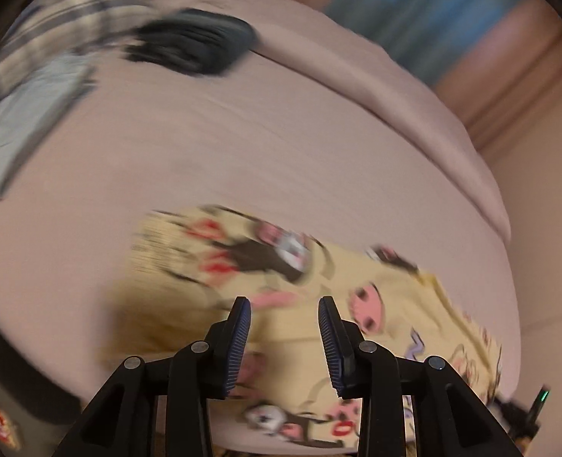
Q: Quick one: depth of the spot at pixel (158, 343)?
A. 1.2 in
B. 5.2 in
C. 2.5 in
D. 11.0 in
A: B
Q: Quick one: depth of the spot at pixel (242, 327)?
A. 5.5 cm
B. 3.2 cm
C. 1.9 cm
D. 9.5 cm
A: D
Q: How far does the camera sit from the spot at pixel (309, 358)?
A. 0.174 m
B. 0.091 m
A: A
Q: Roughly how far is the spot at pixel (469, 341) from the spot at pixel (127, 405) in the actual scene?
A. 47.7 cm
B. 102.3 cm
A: A
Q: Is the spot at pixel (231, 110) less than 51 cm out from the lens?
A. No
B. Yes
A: B
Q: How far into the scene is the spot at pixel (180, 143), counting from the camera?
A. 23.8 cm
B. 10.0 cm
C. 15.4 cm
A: A
